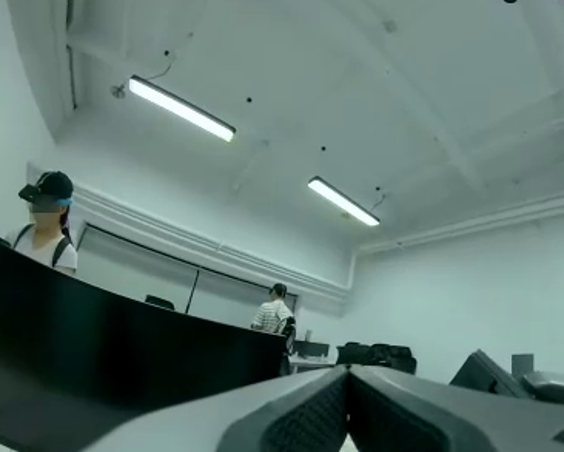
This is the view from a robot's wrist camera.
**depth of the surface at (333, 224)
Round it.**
Approximately 4.5 meters.

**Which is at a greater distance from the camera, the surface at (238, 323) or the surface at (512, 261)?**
The surface at (238, 323).

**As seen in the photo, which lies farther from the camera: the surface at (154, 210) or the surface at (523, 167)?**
The surface at (154, 210).

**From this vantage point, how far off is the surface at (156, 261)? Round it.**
Approximately 3.3 meters.

